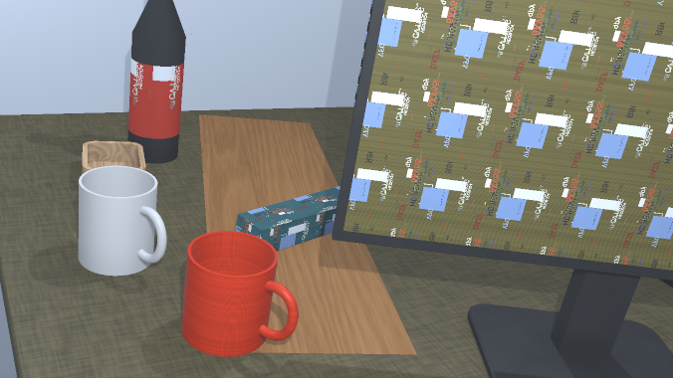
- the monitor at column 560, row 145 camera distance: 64.0 cm.
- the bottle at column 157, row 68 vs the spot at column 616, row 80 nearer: The spot at column 616, row 80.
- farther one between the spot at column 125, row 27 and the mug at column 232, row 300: The spot at column 125, row 27.
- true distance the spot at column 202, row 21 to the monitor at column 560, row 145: 90.4 cm.
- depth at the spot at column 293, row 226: 86.5 cm.
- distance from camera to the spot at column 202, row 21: 136.1 cm.
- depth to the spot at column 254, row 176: 105.4 cm.
